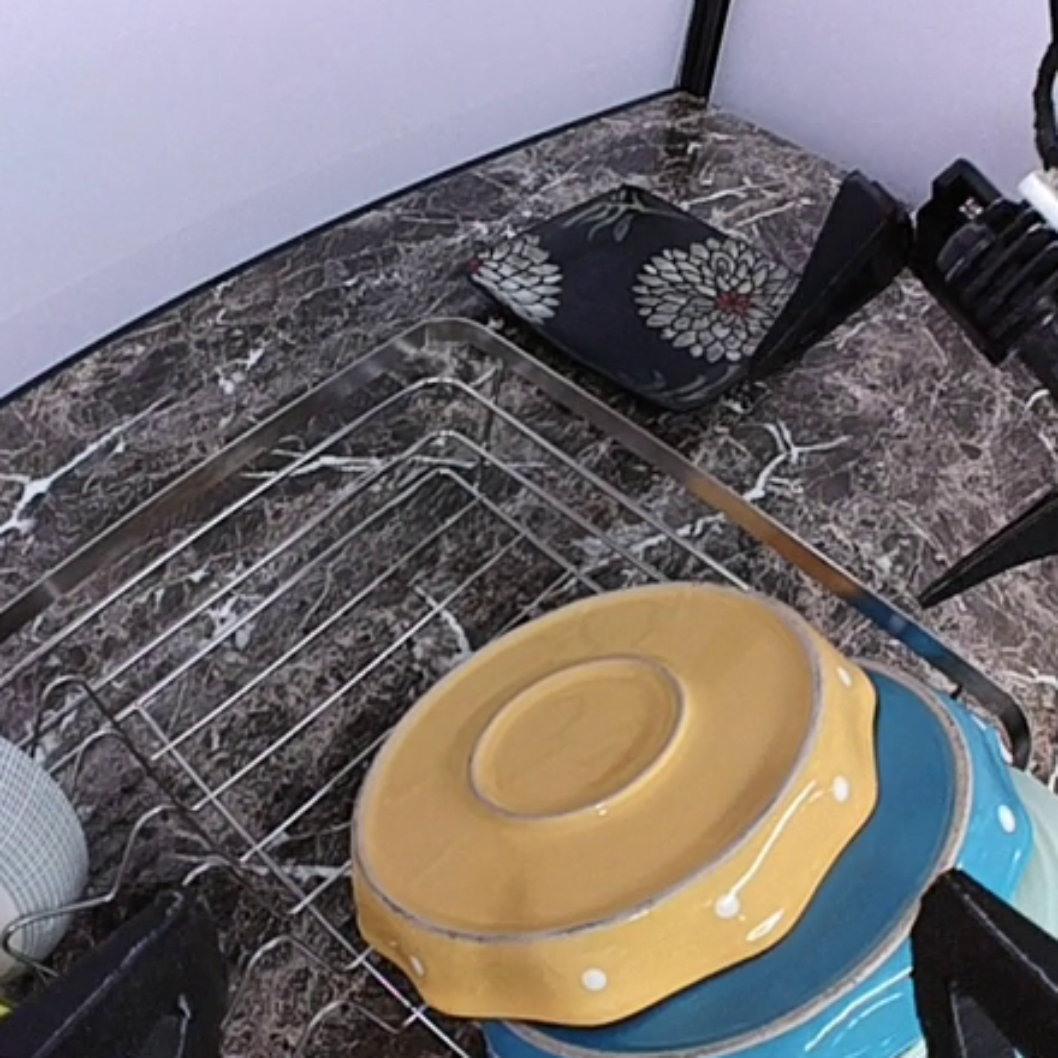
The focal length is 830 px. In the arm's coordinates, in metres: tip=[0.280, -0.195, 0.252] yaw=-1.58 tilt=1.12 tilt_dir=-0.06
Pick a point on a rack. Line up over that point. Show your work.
Rack: at (205, 672)
Going straight down, the gripper lands at: (517, 1018)
Error right in the picture ≈ -0.145 m
Error up in the picture ≈ 0.154 m
Picture right, in the arm's axes = (cos(yaw), sin(yaw)) = (cos(-1.58), sin(-1.58)) = (-0.009, -1.000)
Picture up, in the arm's axes = (-sin(yaw), cos(yaw)) = (1.000, -0.009)
Move = error right × picture right + error up × picture up = -0.145 × (-0.009, -1.000) + 0.154 × (1.000, -0.009) = (0.155, 0.144) m
New position = tip + move = (0.280, -0.195) + (0.155, 0.144) = (0.435, -0.051) m
Distance to move = √(0.155² + 0.144²) = 0.212 m
Lined up before moving (within 0.02 m)? 0.212 ≥ 0.02, so no
